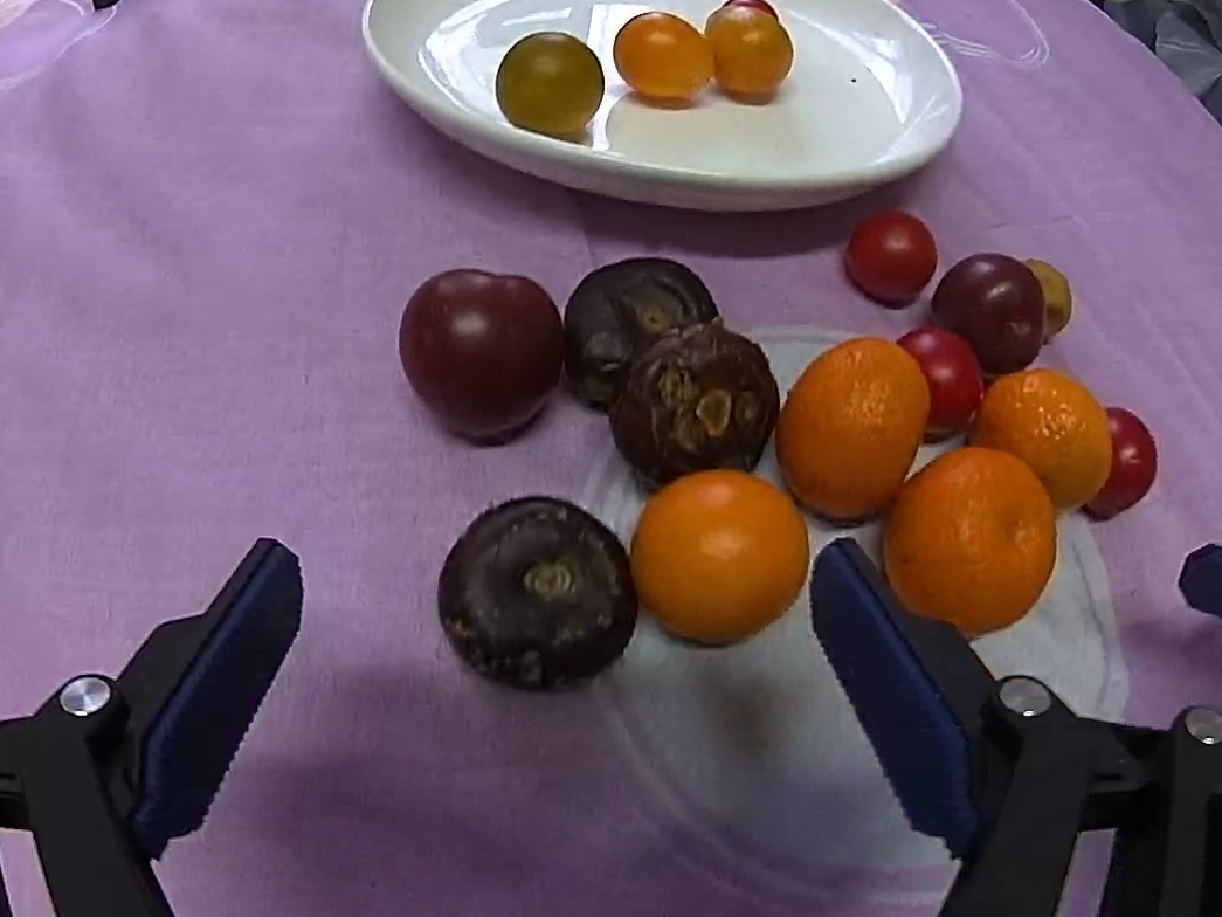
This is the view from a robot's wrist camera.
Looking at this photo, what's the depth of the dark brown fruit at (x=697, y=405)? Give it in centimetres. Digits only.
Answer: 16.1
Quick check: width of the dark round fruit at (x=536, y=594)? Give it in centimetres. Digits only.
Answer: 4.1
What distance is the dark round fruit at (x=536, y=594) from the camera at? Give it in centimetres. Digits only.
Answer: 14.2
